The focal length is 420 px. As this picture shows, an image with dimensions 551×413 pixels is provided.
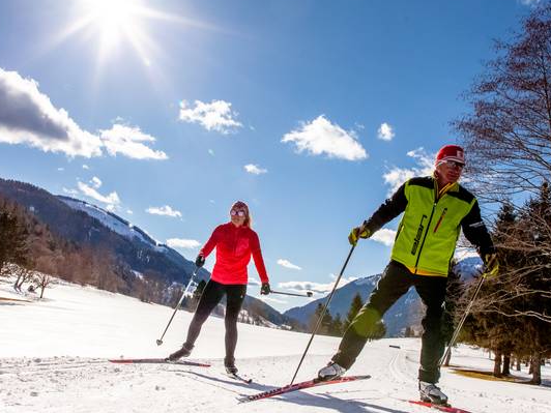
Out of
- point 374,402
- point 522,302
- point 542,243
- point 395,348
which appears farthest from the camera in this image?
point 395,348

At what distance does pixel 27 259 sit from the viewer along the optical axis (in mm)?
39725

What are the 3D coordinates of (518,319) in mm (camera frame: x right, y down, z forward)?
(13844, 6447, 23532)

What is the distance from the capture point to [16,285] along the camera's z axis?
46779 mm

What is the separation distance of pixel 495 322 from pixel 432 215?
25286 millimetres

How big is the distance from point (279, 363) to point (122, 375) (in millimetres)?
4279

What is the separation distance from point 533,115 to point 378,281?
6.99 meters

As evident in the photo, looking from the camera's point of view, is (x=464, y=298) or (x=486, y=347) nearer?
(x=464, y=298)

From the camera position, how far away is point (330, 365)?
13.1ft

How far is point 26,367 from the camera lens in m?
4.13

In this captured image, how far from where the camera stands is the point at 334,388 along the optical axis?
170 inches

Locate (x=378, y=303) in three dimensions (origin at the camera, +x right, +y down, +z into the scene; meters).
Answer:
(0.99, 0.94, 3.99)

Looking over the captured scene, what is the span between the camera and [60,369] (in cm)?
421

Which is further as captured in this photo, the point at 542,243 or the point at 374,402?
the point at 542,243

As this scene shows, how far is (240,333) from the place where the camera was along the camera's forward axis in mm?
36339

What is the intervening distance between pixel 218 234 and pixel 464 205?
3.37 m

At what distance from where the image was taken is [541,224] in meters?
8.85

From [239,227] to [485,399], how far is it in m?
3.84

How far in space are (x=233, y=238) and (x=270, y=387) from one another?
2.14 metres

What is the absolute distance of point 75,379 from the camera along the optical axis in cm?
367

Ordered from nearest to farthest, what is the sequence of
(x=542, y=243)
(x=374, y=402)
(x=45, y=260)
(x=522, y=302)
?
(x=374, y=402) → (x=542, y=243) → (x=522, y=302) → (x=45, y=260)

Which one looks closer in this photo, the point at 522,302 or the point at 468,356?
the point at 522,302

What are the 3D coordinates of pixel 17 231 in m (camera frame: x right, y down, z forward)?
(-22.44, 2.21, 36.85)
